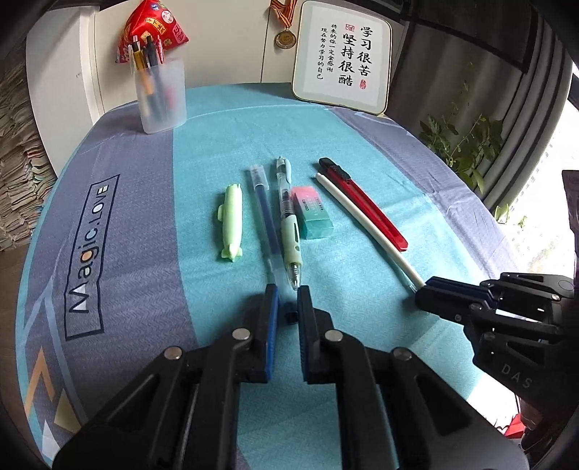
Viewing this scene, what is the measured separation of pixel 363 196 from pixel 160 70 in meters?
0.267

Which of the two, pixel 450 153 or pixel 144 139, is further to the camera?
pixel 450 153

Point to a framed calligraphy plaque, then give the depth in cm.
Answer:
[342,58], 30.9 cm

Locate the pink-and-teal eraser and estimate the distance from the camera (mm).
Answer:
(312,213), 158 mm

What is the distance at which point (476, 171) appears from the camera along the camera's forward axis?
466 millimetres

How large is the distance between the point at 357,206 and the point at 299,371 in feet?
0.443

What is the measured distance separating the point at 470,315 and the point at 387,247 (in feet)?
0.271

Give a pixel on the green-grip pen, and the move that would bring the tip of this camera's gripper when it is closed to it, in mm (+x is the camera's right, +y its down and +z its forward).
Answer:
(290, 231), offset (0, -38, 15)

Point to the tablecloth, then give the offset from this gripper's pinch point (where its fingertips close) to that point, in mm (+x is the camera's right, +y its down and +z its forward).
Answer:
(224, 119), offset (-89, -193, 133)

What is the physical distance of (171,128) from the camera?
0.783 feet

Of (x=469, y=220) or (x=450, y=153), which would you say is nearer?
(x=469, y=220)

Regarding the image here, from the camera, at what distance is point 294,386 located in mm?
96

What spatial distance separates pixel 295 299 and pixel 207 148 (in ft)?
0.599

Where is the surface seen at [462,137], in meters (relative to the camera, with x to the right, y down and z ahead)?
(0.577, -0.330, 0.523)

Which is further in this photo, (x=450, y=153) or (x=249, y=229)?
(x=450, y=153)

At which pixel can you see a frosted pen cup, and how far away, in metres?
(161, 98), 0.200 metres

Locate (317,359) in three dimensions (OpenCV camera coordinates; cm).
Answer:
(0.9, 4.4, 6.9)

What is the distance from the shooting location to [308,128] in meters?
0.273

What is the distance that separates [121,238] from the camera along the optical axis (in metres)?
0.131

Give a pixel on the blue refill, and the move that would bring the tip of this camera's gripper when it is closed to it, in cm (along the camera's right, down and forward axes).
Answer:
[262, 206], offset (-2.1, -5.7, 3.9)

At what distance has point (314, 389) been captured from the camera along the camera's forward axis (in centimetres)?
9.6

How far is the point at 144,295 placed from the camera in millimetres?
110

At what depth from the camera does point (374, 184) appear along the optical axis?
0.213 metres
